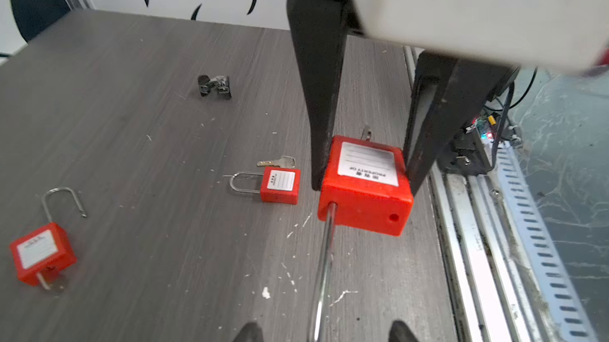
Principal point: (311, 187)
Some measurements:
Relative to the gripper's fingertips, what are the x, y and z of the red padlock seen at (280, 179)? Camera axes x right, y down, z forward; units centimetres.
(-5.1, -5.2, 24.9)
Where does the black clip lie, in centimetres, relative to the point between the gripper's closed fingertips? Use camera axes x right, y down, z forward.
(-17.0, -19.9, 36.6)
